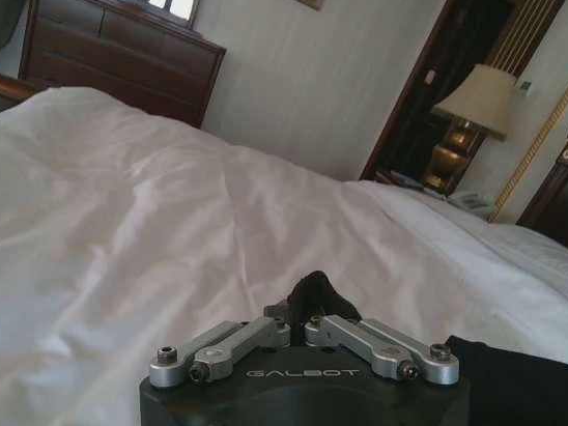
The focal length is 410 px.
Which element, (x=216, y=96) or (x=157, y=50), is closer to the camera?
(x=157, y=50)

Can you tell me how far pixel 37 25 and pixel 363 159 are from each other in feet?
8.680

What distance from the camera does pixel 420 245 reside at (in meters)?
1.115

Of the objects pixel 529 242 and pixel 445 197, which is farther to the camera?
pixel 445 197

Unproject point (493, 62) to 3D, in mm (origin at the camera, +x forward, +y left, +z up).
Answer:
(2602, -1312, 941)

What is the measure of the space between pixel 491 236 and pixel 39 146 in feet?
3.909

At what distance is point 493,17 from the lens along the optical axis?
296.0 cm

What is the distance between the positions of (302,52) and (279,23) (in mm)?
279

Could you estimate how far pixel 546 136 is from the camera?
7.007 feet

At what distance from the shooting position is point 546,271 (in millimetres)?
1062

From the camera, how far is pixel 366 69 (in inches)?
134.40

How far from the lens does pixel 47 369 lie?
345 mm

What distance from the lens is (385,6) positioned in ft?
10.630

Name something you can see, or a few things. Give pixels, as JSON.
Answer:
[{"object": "T-shirt", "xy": [531, 393]}]

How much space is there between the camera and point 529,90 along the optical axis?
232.4 centimetres

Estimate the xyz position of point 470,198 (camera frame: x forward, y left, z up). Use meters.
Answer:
(2.191, -0.982, 0.076)

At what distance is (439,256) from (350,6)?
2.682 meters

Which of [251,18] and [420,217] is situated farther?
[251,18]
